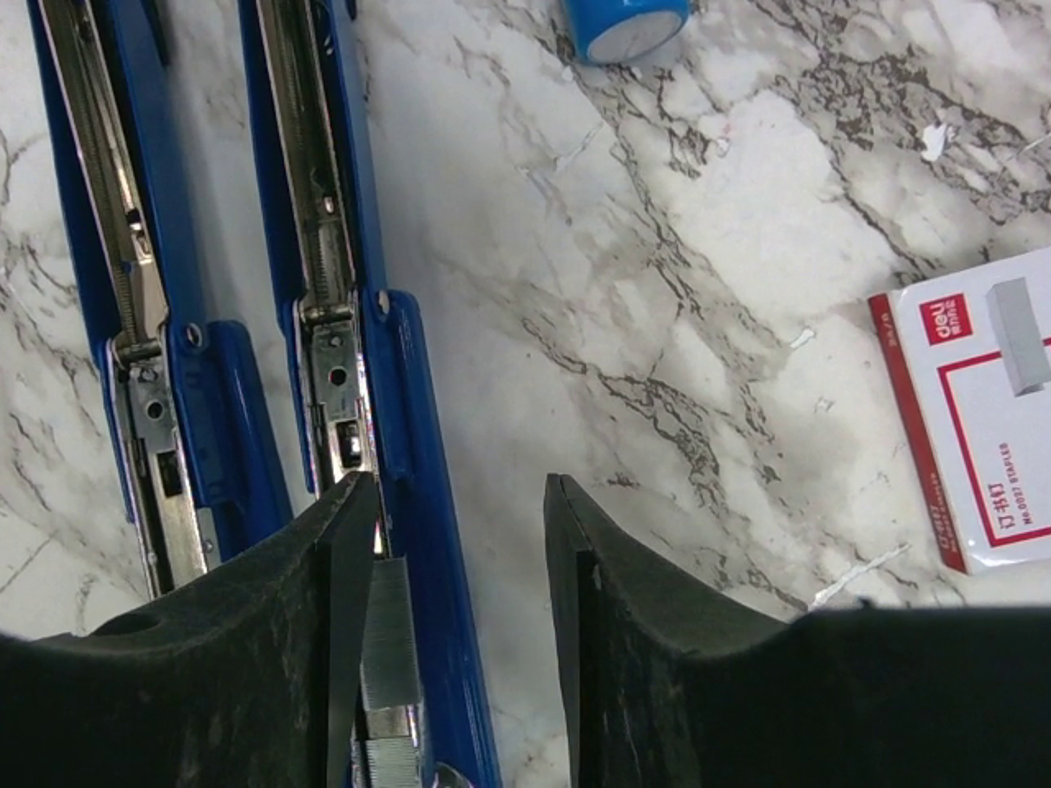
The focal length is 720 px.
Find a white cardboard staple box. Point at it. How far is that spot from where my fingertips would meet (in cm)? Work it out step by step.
Where the fingertips would meet: at (463, 489), depth ~ 14.9 cm
White cardboard staple box: at (979, 329), depth ~ 16.1 cm
Ahead = object depth - fingertip depth = 16.1 - 14.9 = 1.2 cm
Right of the fingertips ~ 11.7 cm
Down from the fingertips ~ -3.5 cm
Total distance = sqrt(ahead**2 + right**2 + down**2) = sqrt(1.2**2 + 11.7**2 + (-3.5)**2) = 12.3 cm
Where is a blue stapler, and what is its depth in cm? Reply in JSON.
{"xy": [178, 365], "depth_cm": 16.5}
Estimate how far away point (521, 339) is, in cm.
18.4
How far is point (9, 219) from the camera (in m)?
0.203
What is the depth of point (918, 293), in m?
0.162
